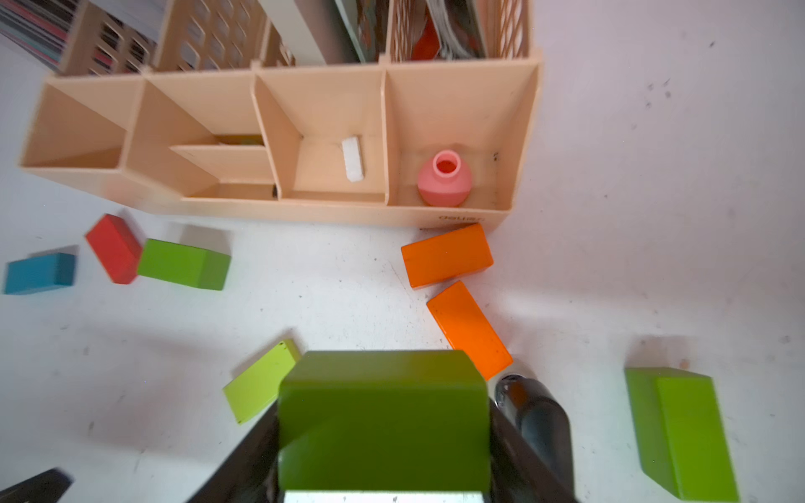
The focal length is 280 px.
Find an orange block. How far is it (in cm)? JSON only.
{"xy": [462, 322], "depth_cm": 18.7}
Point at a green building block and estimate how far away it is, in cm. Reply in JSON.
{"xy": [672, 397], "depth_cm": 16.6}
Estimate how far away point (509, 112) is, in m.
0.183
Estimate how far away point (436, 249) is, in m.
0.198
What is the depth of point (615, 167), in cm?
22.2
